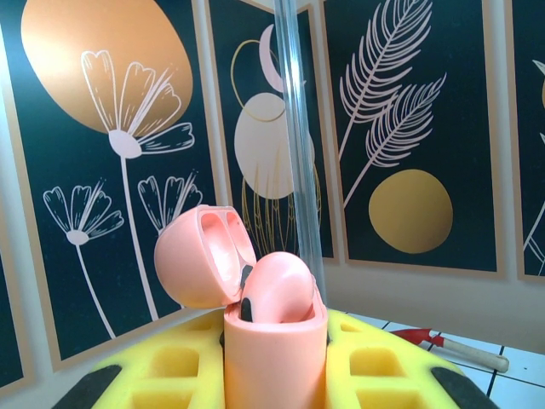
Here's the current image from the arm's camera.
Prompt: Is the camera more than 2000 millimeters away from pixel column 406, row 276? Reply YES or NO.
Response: NO.

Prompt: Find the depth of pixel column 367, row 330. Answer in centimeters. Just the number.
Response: 7.8

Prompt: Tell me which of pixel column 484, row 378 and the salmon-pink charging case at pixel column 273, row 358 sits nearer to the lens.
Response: salmon-pink charging case at pixel column 273, row 358

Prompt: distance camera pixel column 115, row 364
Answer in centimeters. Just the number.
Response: 6.5

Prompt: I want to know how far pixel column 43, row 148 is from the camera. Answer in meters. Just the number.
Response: 0.453

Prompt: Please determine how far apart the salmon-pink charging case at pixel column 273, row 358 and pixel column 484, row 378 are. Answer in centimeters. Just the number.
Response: 58.2

